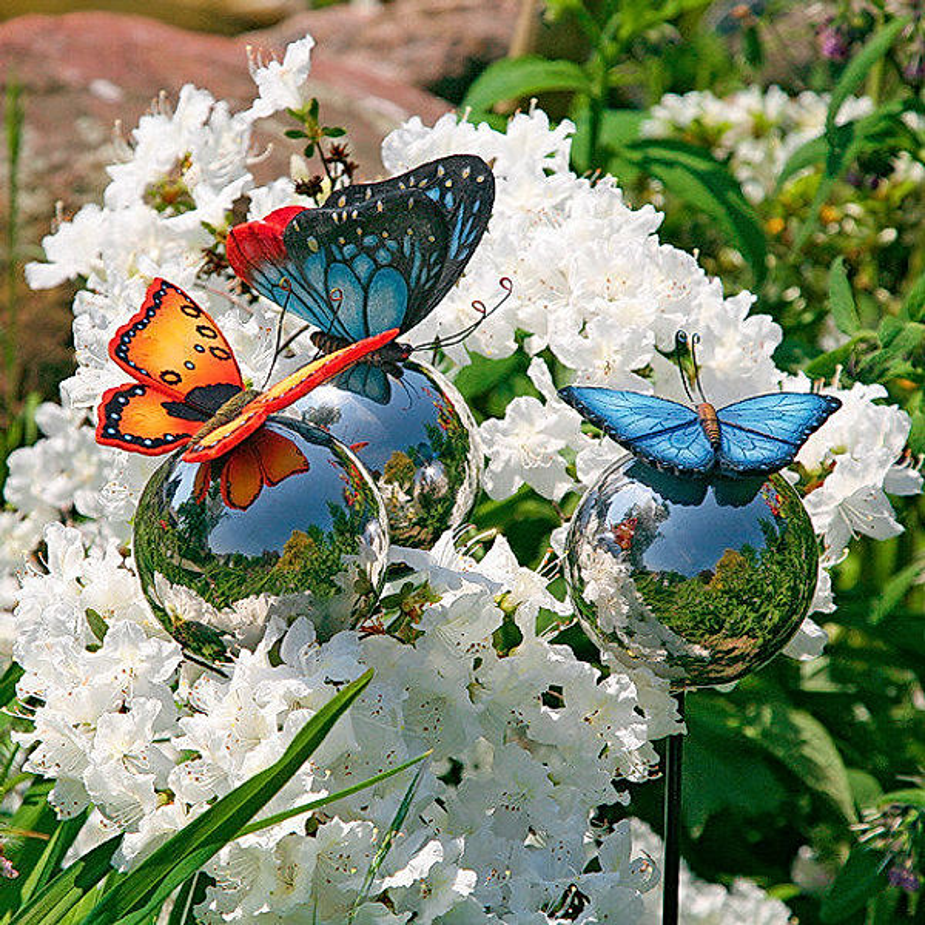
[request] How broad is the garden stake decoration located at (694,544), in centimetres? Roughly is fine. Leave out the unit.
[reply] 10
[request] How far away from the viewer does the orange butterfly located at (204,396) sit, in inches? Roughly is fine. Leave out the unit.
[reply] 32
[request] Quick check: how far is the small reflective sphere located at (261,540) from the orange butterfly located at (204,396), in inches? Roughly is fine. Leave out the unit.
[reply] 3
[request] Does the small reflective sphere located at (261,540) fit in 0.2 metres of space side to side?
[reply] yes
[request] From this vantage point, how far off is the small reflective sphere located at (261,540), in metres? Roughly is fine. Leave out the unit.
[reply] 0.76
